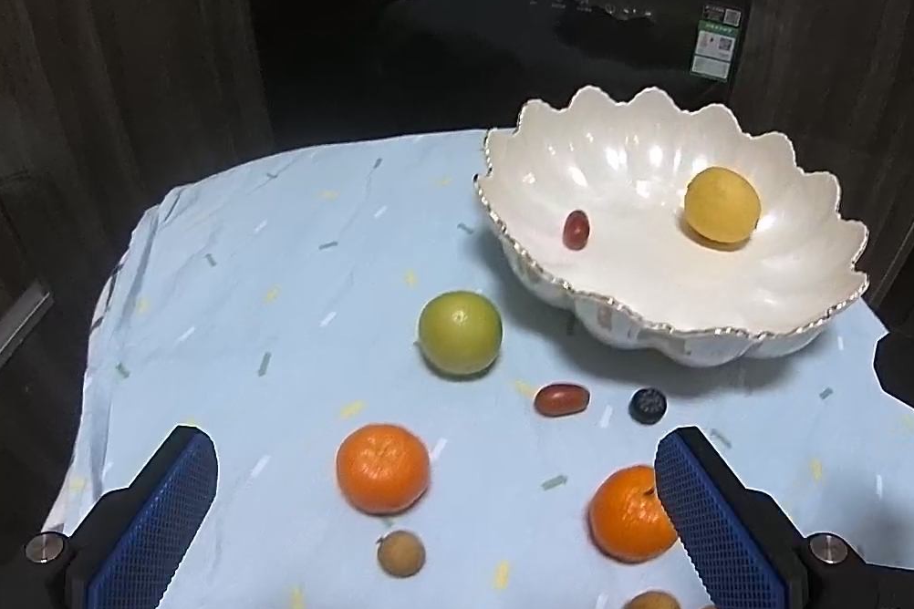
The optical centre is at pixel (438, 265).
### Suppose the camera sits at the origin with axes x right, y down, z forward. Where, in cm, is the yellow lemon?
(21.0, -5.2, 37.2)

### Please state where the red date is relative to the camera as three numbers (x, y, z) in cm, using axes x right, y down, z forward.
(10.0, -3.3, 39.0)

### where is the dishwasher relative to the camera? answer as x, y, z in cm, using x right, y down, z forward.
(6.9, -26.7, 59.4)

### What is the position of the blueberry in cm, measured from the camera along the axes x right, y down, z forward?
(11.9, 7.3, 29.5)

